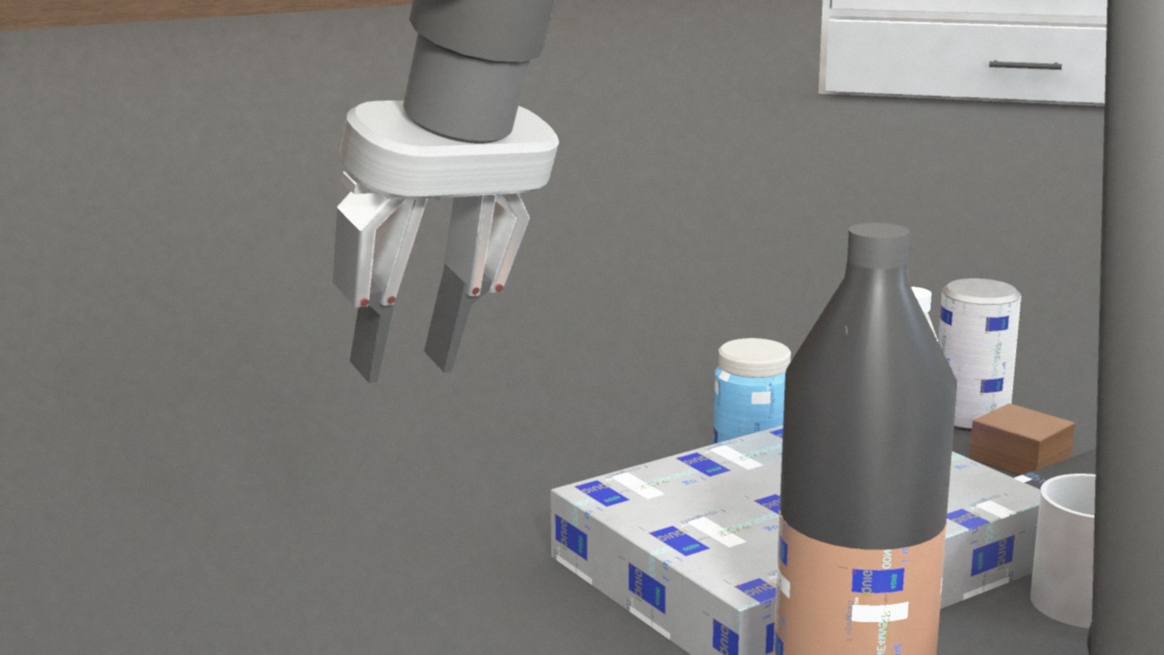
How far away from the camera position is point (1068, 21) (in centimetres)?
279.6

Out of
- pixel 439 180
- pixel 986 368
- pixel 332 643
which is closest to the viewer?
pixel 439 180

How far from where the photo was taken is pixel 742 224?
2.012 m

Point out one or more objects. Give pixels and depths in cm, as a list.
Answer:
- box (1020, 439): 123.3 cm
- can (979, 344): 130.2 cm

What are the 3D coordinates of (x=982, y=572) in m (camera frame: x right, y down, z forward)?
(0.274, 0.168, 1.048)

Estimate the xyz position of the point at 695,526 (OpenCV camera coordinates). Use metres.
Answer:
(0.077, 0.134, 1.033)

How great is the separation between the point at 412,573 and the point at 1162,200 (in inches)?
26.74

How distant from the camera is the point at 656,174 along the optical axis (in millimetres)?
2300

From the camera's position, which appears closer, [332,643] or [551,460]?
[332,643]

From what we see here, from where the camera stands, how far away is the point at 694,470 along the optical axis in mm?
1122

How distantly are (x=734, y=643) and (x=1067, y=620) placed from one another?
0.793 ft

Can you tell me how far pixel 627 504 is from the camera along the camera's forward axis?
1.066m

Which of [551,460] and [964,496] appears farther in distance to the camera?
[551,460]

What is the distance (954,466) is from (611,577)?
27.6 cm

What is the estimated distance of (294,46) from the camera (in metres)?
3.618

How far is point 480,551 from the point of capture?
111.8 centimetres

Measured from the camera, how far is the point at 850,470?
0.766 meters

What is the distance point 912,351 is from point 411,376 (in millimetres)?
783
